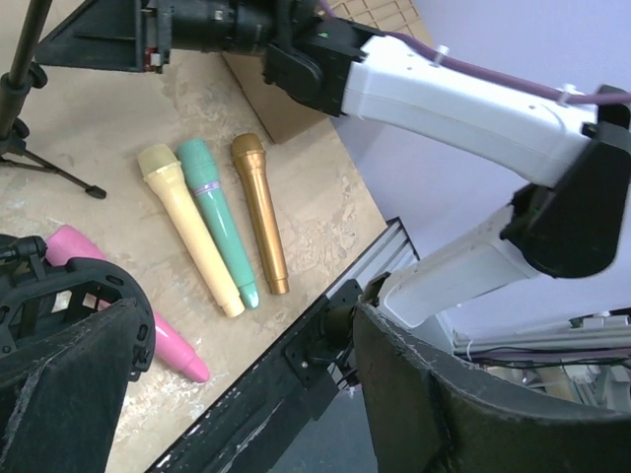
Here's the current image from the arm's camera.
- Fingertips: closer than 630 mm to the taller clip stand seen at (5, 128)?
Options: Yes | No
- Yes
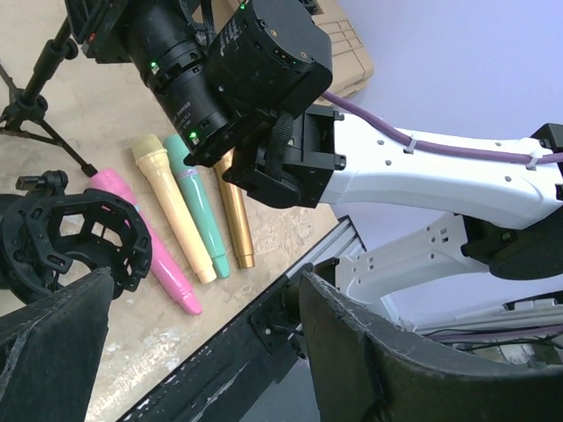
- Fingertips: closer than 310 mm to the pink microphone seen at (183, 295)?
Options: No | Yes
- No
